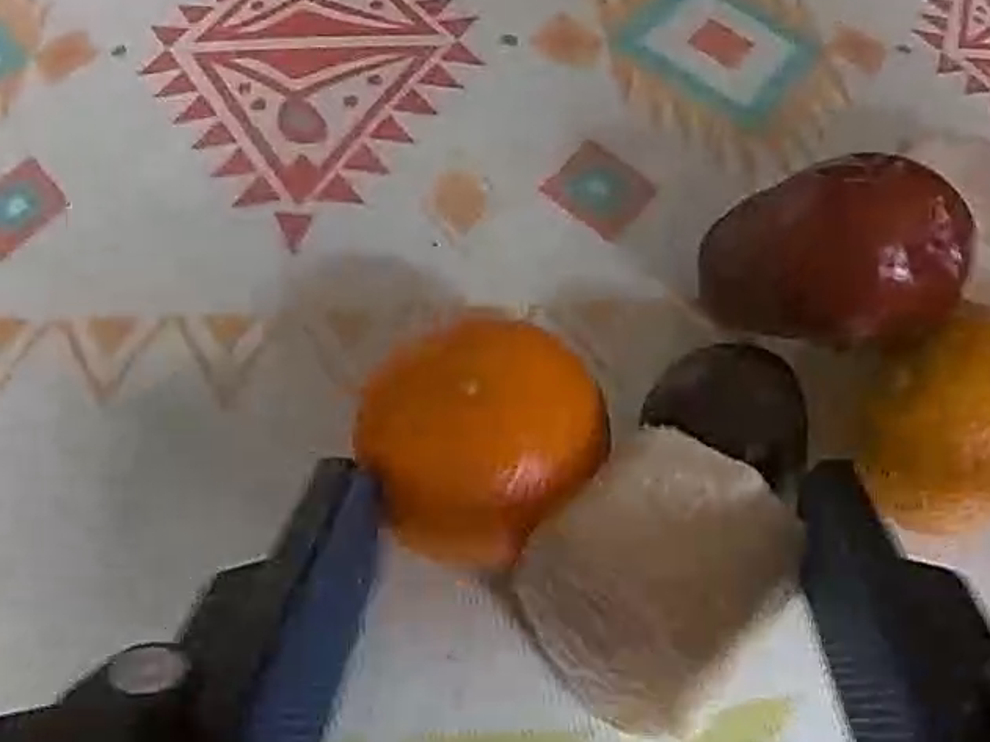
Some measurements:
After spinning the image half a turn, is the dark round fruit @ x=728, y=407 on the right-hand side? Answer: no
Suppose the photo fades out column by column, beginning on the left. Is the red apple gone before the middle of the picture? Answer: no
Should a planner that only sees the right half of the picture be able to grasp the dark round fruit @ x=728, y=407? Answer: yes
From the camera's own point of view, is the red apple toward its right or left? Answer: right
